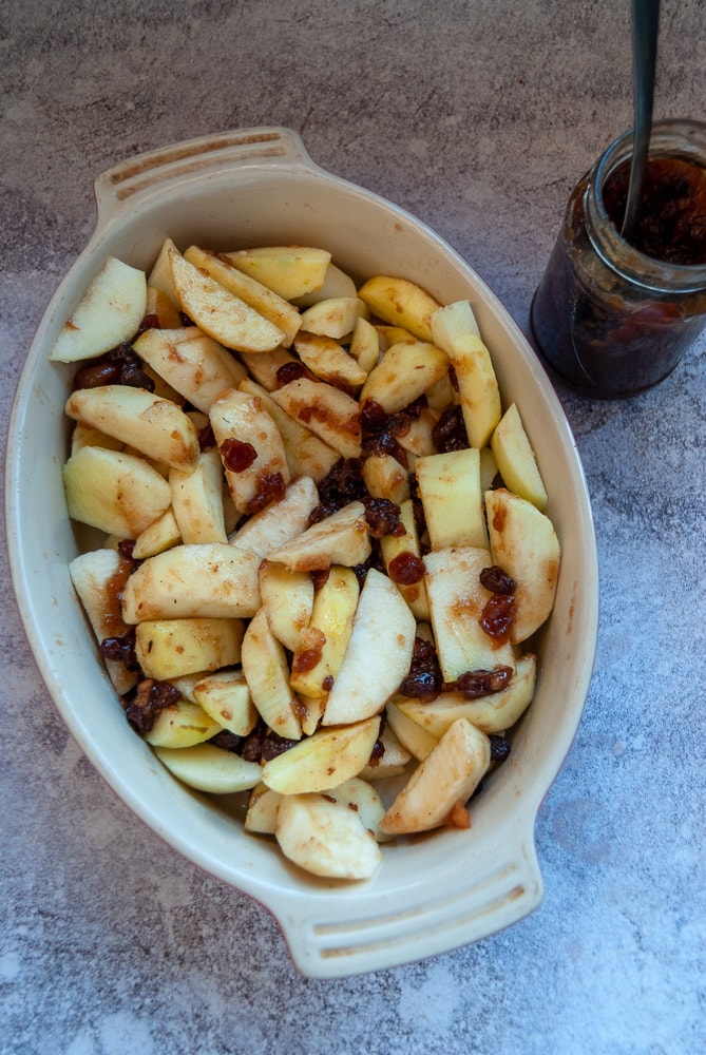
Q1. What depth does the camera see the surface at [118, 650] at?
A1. 542 millimeters

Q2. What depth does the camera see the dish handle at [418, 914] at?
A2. 490 millimeters

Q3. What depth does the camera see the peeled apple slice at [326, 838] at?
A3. 508 millimeters

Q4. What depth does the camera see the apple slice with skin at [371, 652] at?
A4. 534 millimeters

